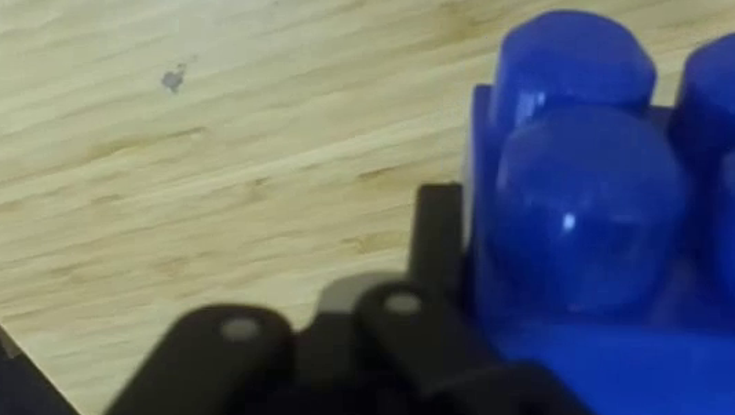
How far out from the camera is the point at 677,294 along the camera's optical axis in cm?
13.8

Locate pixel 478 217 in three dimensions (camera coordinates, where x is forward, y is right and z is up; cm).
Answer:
(14.9, 1.6, -0.1)

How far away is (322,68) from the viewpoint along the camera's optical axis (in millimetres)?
298

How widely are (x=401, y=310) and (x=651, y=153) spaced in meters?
0.042

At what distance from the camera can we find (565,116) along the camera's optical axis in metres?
0.143

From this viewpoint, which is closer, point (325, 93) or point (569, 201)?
point (569, 201)

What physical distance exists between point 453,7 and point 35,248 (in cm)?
18.3

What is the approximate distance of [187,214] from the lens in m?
0.348

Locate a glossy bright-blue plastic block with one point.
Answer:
(682, 295)

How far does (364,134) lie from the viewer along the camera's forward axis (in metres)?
0.312

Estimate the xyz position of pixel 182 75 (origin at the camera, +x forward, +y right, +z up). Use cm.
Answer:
(31.0, -5.5, 4.0)

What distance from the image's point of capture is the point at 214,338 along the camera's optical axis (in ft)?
0.376

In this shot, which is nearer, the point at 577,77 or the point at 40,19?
the point at 577,77

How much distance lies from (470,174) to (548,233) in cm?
3.6

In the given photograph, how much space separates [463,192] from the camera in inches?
6.16

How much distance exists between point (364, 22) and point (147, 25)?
64 mm

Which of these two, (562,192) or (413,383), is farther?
(562,192)

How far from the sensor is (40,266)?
0.378 meters
